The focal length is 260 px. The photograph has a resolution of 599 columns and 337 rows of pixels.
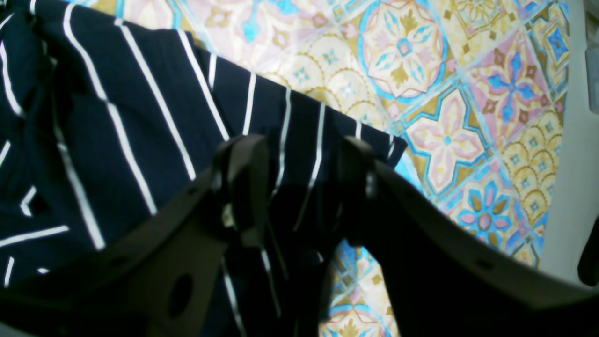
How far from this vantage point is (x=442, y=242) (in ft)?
0.197

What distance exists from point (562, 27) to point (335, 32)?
0.847ft

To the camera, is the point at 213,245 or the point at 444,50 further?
the point at 444,50

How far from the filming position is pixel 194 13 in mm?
164

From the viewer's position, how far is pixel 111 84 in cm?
13.5

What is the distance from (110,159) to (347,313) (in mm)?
202

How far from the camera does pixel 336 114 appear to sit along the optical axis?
0.589 feet

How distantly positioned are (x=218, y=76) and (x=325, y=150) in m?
0.080

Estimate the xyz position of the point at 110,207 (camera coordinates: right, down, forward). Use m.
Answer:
(-0.102, 0.021, 0.138)

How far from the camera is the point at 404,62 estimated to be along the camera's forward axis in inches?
8.26

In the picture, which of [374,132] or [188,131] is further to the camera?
[374,132]

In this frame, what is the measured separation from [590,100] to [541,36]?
0.347 feet

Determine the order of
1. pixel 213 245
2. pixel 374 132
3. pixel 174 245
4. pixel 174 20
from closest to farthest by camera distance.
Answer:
pixel 174 245 < pixel 213 245 < pixel 174 20 < pixel 374 132

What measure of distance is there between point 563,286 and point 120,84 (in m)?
0.184

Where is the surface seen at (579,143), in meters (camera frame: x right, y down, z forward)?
(0.308, -0.028, 0.279)

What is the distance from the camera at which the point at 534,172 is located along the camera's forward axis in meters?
0.258

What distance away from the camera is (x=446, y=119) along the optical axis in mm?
224

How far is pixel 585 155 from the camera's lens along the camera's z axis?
28.3 cm

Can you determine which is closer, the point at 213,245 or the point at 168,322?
the point at 168,322

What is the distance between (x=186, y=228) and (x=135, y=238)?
12 mm

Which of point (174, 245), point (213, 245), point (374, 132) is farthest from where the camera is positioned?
point (374, 132)

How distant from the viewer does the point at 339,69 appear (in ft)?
0.639

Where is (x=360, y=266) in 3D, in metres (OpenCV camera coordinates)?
(0.049, 0.081, 0.211)
